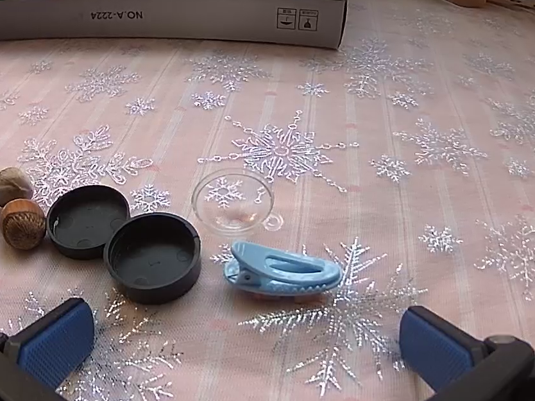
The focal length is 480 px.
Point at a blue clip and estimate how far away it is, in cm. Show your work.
Pixel: (262, 271)
Edges: (226, 262), (334, 286)
Span in pixels = sqrt((334 - 226)^2 + (286 - 262)^2) = 111 px
Actual span ≈ 3.8 cm
Depth = focal length * actual span / span in pixels = 480 * 3.8 / 111 = 16.4 cm
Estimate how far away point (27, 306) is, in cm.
15.2
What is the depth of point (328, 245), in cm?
18.0
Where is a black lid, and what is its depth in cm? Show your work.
Pixel: (152, 256)
Edges: (113, 278), (198, 236)
Span in pixels = sqrt((198 - 113)^2 + (278 - 236)^2) = 95 px
Actual span ≈ 3.3 cm
Depth = focal length * actual span / span in pixels = 480 * 3.3 / 95 = 16.7 cm
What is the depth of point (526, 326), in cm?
15.2
